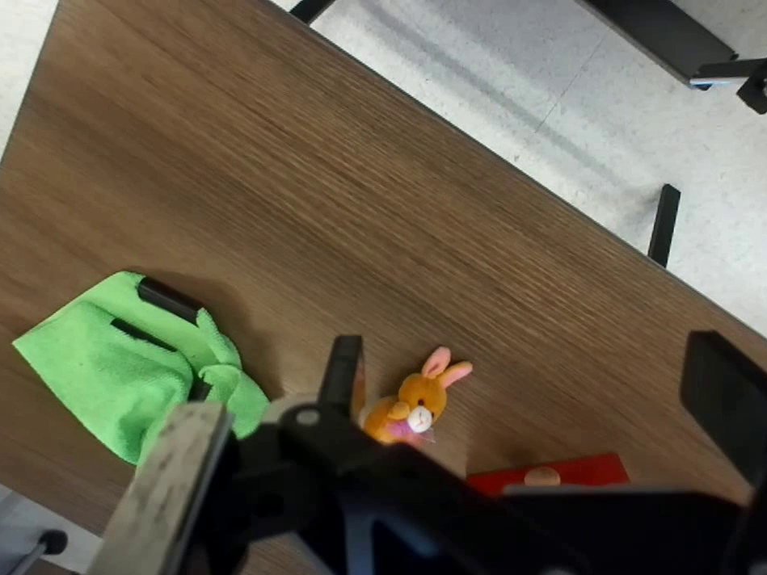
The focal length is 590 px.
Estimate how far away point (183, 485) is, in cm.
9.3
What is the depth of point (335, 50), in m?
0.402
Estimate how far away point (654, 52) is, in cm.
100.0
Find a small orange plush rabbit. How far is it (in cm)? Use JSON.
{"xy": [402, 417], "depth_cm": 43.7}
